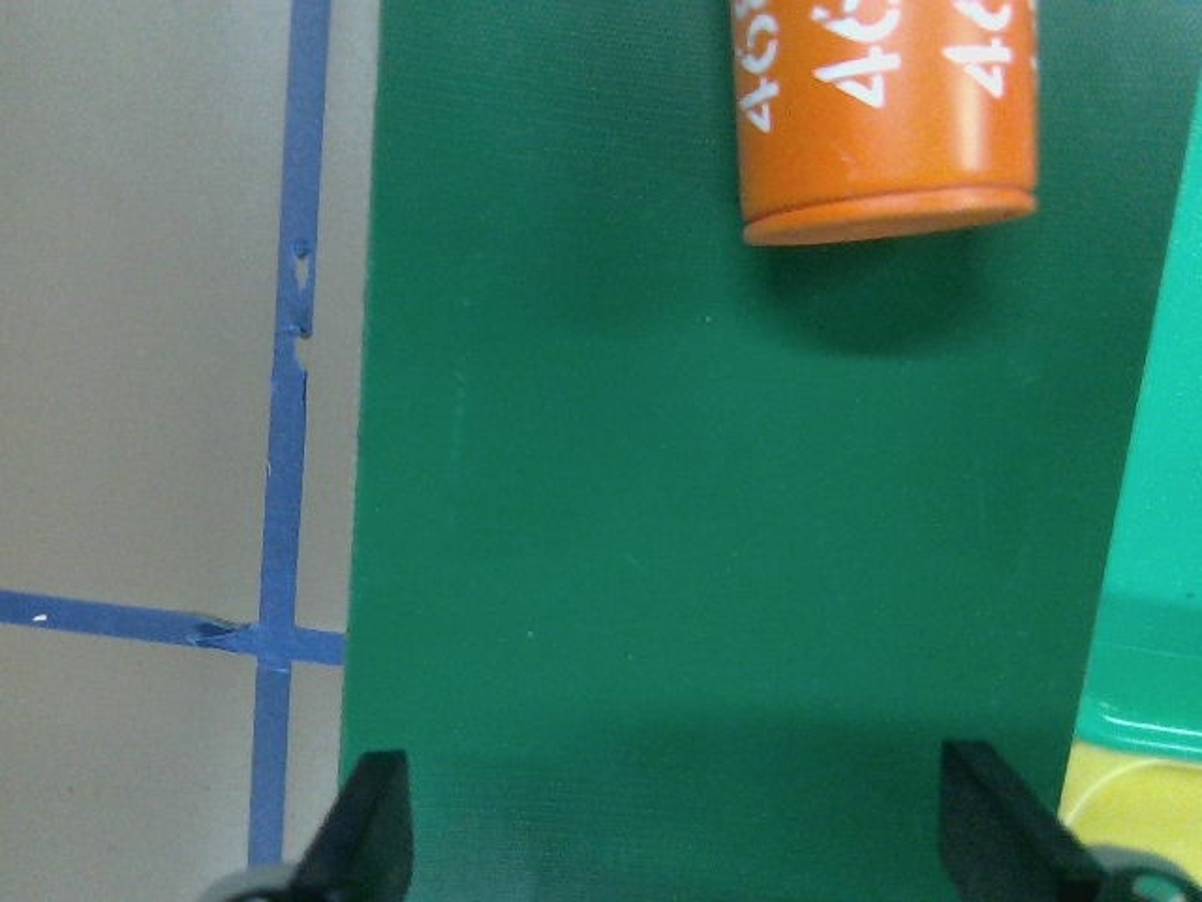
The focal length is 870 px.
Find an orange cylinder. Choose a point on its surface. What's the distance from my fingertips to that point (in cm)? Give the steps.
Where the fingertips would meet: at (671, 771), depth: about 16.0 cm
Orange cylinder: at (887, 111), depth: about 12.6 cm
Ahead = object depth - fingertip depth = 12.6 - 16.0 = -3.4 cm
Right of the fingertips: about 2.9 cm
Down from the fingertips: about -10.8 cm
Straight-line distance = sqrt(ahead^2 + right^2 + down^2) = sqrt((-3.4)^2 + 2.9^2 + (-10.8)^2) = 11.7 cm
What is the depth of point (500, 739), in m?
0.18
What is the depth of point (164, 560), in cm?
24.6
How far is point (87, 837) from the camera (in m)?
0.26
